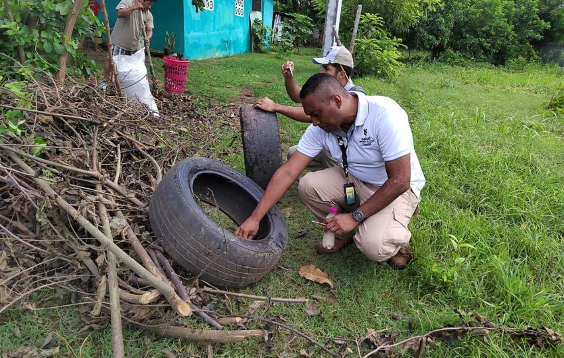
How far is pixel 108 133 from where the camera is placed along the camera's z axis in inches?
127

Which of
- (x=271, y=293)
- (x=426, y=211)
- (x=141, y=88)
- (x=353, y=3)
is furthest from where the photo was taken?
(x=353, y=3)

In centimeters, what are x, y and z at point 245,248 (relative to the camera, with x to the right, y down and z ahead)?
(-22, 42, 228)

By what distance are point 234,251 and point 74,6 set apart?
10.4 feet

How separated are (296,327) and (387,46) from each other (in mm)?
10935

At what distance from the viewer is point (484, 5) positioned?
17531 millimetres

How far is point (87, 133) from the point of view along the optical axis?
3266 millimetres

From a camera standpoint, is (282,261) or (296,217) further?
(296,217)

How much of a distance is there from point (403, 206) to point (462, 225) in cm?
73

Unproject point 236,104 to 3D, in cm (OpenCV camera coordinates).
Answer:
(-80, -132, 663)

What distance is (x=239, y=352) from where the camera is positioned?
2.08m

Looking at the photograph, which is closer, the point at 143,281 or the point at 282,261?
the point at 143,281

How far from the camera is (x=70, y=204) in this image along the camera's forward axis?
7.26 ft

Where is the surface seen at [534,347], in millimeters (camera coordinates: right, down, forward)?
(1425, 949, 2123)

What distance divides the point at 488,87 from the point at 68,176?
1190 centimetres

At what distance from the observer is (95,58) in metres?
9.56

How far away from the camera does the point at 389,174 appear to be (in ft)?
8.23

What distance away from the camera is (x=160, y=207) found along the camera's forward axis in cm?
237

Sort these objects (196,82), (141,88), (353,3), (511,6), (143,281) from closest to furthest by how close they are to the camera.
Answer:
(143,281) < (141,88) < (196,82) < (353,3) < (511,6)

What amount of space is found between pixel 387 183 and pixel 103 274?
5.92ft

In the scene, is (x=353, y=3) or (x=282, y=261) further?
(x=353, y=3)

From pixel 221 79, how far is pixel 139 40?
2.89 metres

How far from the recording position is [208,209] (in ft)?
11.3
